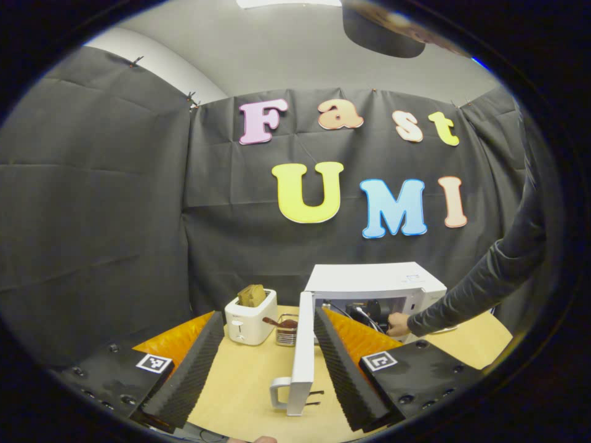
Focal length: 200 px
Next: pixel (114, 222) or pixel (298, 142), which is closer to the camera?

pixel (114, 222)

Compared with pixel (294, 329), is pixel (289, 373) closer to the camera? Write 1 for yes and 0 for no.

1

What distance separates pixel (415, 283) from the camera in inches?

19.7

